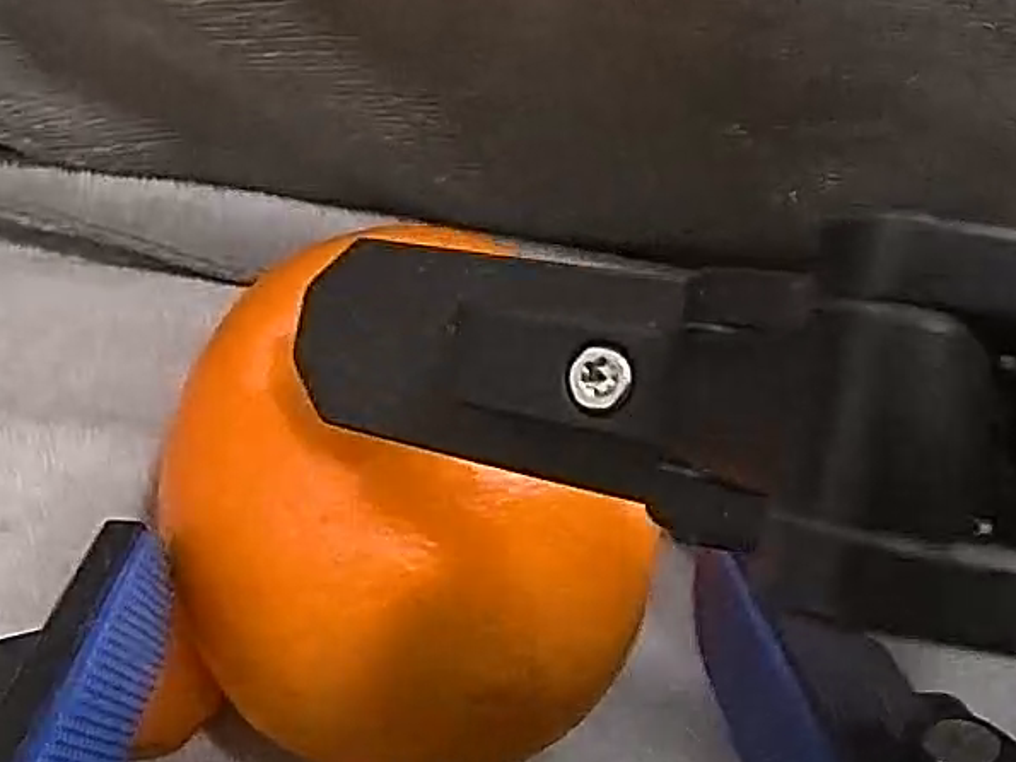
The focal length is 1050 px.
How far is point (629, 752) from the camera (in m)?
0.15
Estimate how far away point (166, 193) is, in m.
0.18
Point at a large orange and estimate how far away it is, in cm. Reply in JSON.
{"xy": [412, 615], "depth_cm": 10.6}
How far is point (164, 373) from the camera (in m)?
0.17
